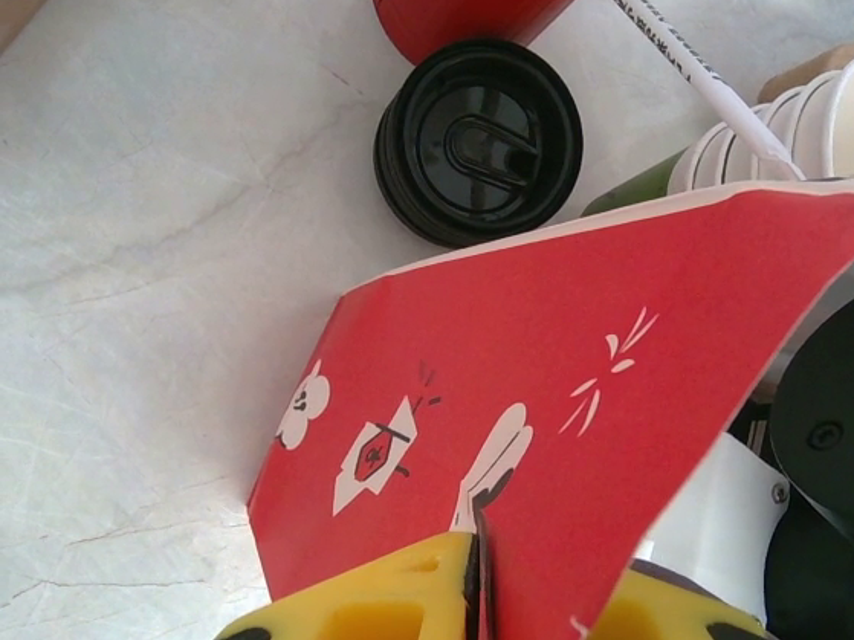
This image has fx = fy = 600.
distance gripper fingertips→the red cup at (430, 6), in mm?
~264 millimeters
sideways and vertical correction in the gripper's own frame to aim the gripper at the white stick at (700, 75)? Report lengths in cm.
Right: 6 centimeters, up: 6 centimeters
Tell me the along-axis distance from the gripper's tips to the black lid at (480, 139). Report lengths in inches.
~9 inches
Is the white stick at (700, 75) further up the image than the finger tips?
Yes
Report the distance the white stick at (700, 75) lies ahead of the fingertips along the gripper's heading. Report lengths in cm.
~12 centimeters
